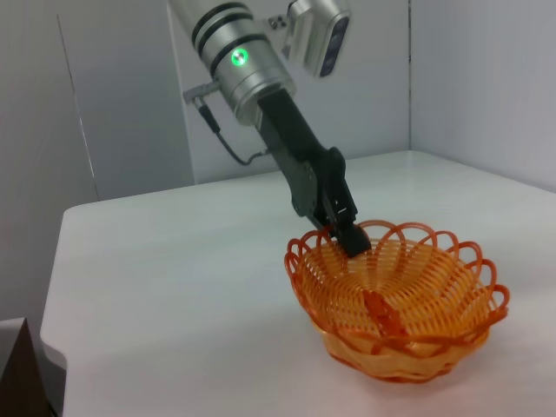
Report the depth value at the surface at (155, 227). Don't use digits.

six hundred seventy-two millimetres

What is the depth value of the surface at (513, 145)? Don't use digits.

seven hundred nineteen millimetres

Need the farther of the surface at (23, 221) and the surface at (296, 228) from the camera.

the surface at (23, 221)

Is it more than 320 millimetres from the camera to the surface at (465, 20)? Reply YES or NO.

YES

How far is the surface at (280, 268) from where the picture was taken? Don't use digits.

five hundred nineteen millimetres

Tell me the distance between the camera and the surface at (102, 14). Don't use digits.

one thousand sixty-four millimetres

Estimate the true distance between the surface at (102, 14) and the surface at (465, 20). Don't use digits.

seven hundred three millimetres

